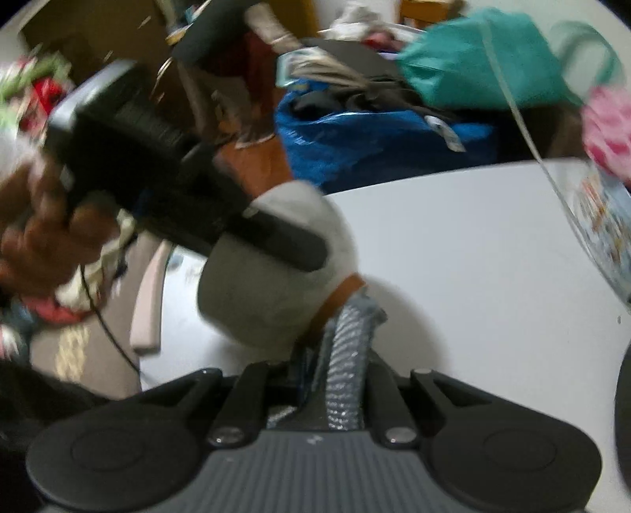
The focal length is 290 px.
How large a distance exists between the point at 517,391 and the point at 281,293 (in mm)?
175

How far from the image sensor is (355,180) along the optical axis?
43.6 centimetres

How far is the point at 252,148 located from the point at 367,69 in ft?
5.868

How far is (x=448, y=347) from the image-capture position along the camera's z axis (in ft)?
0.628

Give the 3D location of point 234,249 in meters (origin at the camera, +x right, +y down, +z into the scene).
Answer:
(-0.046, -0.015, 0.160)

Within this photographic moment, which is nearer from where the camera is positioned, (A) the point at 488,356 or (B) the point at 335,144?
(A) the point at 488,356

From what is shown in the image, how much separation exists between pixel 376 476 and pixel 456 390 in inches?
1.61

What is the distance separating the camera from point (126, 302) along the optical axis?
23.98 inches

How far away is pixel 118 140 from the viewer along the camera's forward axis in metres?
0.101

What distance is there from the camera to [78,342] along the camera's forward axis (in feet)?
1.832

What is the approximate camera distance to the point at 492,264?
0.732 feet

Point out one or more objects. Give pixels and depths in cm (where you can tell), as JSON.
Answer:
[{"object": "blue bag", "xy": [375, 134], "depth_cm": 37.3}, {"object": "silver mesh scrubbing cloth", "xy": [349, 347]}, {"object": "teal bag", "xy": [473, 59], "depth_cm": 30.8}]

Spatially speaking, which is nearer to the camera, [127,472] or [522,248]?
[127,472]

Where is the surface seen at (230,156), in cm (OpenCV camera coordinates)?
(-64.0, -89.6, 199.6)

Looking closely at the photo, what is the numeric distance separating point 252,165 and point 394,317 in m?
1.853

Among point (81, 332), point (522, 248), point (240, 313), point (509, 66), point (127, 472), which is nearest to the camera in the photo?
point (127, 472)

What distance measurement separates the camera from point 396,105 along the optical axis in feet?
1.155

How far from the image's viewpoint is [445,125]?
33.9 centimetres
